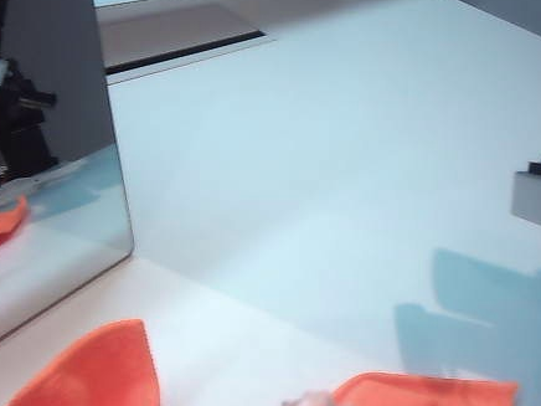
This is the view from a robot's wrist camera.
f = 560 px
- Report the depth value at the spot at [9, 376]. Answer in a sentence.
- It's roughly 292 mm from the lens.
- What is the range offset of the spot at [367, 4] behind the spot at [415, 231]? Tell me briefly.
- About 459 mm.
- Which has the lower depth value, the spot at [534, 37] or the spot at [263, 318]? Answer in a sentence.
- The closer one is the spot at [263, 318].
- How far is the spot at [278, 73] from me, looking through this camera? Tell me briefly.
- About 655 mm.
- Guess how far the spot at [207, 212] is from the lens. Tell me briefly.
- Approximately 433 mm.
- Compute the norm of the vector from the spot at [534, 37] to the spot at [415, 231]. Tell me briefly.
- approx 698 mm
